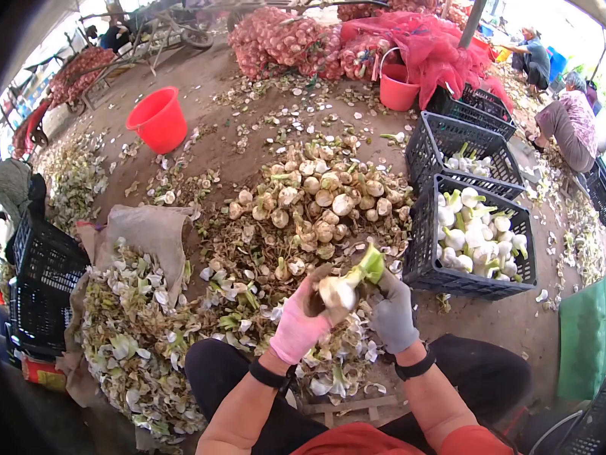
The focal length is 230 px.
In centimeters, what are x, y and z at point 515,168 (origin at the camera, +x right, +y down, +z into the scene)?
(87.3, -24.9, 63.9)

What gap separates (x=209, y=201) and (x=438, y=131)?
39.52 inches

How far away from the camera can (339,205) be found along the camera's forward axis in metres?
0.741

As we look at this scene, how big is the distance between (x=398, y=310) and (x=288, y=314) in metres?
0.151

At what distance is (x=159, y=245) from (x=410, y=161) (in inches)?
41.66

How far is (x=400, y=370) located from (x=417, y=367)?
28mm

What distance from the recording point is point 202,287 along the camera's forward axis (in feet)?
2.471

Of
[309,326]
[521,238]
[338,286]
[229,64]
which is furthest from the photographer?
[229,64]

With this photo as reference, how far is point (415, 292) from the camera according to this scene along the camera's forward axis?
2.303 ft

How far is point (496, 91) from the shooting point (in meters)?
0.866

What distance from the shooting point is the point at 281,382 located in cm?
27.5

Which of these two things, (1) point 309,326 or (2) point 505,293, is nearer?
(1) point 309,326

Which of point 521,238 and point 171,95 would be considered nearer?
point 521,238

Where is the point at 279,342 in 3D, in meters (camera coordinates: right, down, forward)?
(-0.035, 0.153, 0.283)

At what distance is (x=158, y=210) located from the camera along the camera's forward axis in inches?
31.76

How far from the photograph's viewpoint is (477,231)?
0.554 metres

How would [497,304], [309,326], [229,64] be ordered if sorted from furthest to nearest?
[229,64], [497,304], [309,326]

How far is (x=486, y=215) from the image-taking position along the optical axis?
23.84 inches

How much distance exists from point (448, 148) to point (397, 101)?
14.15 inches

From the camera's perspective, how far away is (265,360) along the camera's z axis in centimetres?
27.8

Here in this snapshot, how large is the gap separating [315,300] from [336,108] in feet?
3.418

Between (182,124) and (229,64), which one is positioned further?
(229,64)

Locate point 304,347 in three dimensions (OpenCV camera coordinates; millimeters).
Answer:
(-1, 156, 277)
